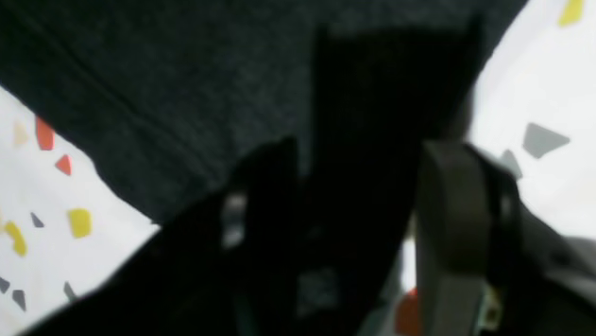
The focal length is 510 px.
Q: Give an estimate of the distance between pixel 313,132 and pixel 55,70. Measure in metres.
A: Around 0.078 m, point to point.
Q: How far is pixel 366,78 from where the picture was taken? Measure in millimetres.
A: The camera is 106 mm from pixel 366,78.
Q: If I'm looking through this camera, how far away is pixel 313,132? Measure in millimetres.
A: Estimated at 116 mm.
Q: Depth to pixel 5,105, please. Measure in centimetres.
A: Pixel 5,105 sits about 16.7 cm away.
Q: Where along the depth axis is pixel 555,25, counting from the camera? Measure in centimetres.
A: 8.7 cm.
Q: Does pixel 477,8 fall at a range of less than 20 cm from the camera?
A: Yes.
